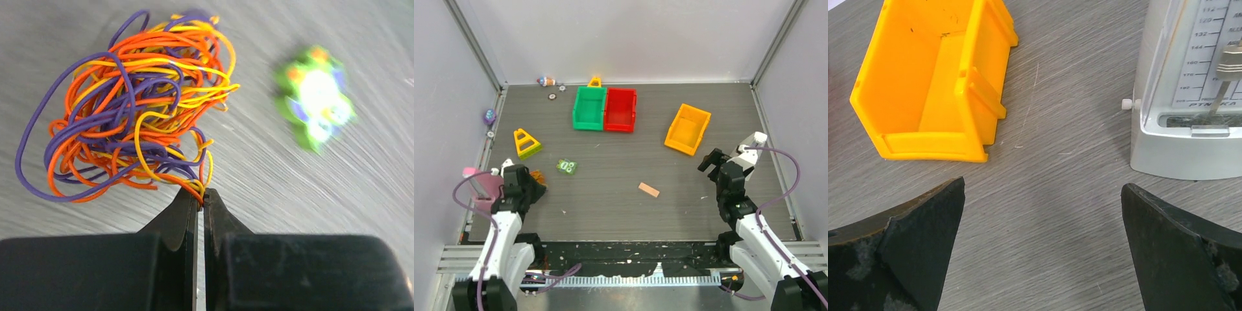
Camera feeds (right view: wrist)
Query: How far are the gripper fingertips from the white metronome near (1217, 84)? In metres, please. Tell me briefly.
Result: approx 0.106 meters
